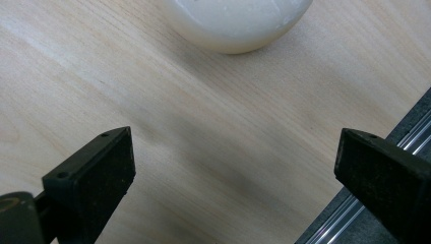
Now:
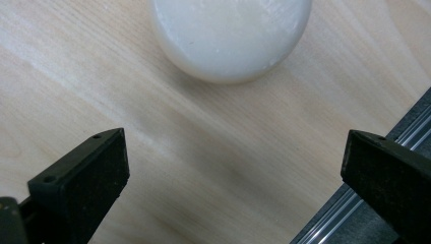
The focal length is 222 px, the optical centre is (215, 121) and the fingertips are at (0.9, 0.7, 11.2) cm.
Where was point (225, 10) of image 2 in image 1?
out of view
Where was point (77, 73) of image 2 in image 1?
[76, 50]
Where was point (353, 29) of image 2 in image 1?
out of view
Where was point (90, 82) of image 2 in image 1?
[90, 60]
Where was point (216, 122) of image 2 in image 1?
[224, 100]
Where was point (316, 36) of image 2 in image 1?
[328, 3]
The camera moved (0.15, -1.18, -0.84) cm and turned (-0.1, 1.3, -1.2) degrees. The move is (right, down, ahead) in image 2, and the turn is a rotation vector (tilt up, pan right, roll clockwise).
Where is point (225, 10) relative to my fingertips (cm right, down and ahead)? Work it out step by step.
In image 1: out of view, so can't triangulate
Depth: about 7.7 cm
Right of the camera = (x - centre x) * depth / focal length = (225 - 215) * 7.7 / 222 = 0.3 cm
Down from the camera = (y - centre y) * depth / focal length = (10 - 121) * 7.7 / 222 = -3.9 cm
From the fingertips = (right, down, depth) - fingertips = (0.3, -3.9, 7.7) - (0.9, 0.7, 11.2) = (-0.6, -4.6, -3.5) cm
Between the fingers? no
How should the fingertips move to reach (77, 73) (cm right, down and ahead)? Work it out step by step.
In image 1: (76, 50)
Lens distortion: small
Corrected for the turn = (76, 50) rotated by (0.1, -1.3, 1.2) degrees = (70, 46)
Shift in y = 46 - 73 = -27 px
Pixels from centre = 46 - 121 = -75 px
Depth = (focal length * move down - pixels from centre * move ahead) / shift = (222 * (-1.18) - (-75) * (-0.84)) / (-27) = (-261.96 - 63) / (-27) = -324.96 / (-27) = 12.0 cm
Right of the camera = (x - centre x) * depth / focal length = (77 - 215) * 12.0 / 222 = -7.5 cm
Down from the camera = (y - centre y) * depth / focal length = (73 - 121) * 12.0 / 222 = -2.6 cm
From the fingertips = (right, down, depth) - fingertips = (-7.5, -2.6, 12.0) - (0.9, 0.7, 11.2) = (-8.4, -3.3, 0.8) cm
Between the fingers? no
